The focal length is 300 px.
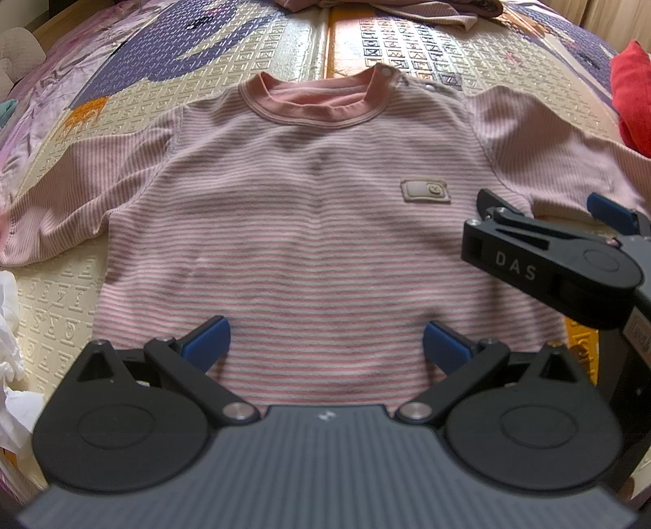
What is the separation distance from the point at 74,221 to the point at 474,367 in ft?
0.890

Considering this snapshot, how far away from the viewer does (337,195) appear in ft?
0.623

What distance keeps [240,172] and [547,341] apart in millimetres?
223

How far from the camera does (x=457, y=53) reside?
0.278 metres

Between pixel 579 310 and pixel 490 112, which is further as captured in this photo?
pixel 490 112

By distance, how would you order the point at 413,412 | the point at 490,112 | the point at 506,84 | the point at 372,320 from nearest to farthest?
the point at 413,412
the point at 372,320
the point at 490,112
the point at 506,84

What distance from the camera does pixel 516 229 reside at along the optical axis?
118 mm

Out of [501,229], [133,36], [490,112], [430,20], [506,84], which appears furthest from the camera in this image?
[133,36]

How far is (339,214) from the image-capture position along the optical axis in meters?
0.184

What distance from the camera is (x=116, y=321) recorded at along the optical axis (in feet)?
0.501

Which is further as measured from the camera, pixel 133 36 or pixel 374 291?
pixel 133 36

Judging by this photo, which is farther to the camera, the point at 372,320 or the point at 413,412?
the point at 372,320

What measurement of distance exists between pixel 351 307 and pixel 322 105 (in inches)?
6.11

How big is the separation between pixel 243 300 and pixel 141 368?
0.078 meters

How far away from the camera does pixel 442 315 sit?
15.1 cm

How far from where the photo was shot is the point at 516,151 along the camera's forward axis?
0.192m

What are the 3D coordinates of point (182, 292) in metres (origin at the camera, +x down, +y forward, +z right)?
(0.023, 0.162, -0.083)

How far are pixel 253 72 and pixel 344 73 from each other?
0.093 meters

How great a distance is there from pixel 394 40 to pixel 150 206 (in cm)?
31.9

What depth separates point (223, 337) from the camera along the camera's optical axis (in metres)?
0.138

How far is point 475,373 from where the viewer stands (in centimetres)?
7.2

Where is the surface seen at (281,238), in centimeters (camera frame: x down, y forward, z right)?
(-0.8, 17.5, -2.5)

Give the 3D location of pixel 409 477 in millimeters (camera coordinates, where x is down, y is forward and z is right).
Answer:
(38, 40, 14)
